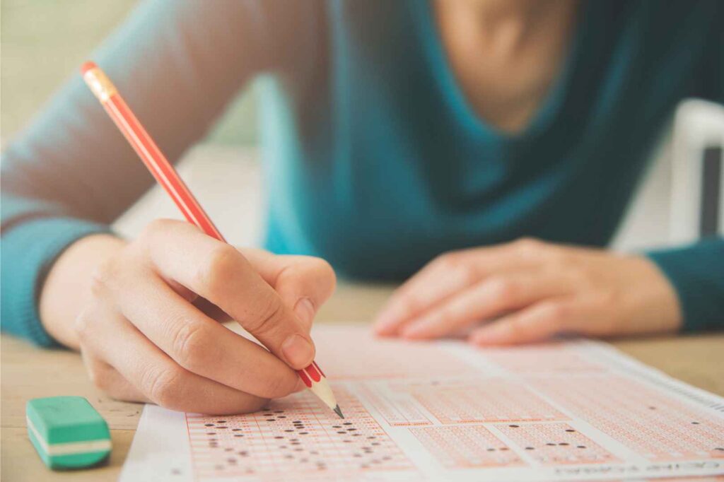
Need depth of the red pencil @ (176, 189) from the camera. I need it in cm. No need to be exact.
48 cm
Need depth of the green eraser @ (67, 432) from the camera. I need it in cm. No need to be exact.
41 cm
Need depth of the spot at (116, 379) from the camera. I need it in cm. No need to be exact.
48 cm
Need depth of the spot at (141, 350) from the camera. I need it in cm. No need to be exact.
46 cm
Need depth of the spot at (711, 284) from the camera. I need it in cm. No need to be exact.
71 cm
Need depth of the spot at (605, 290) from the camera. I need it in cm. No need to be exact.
68 cm
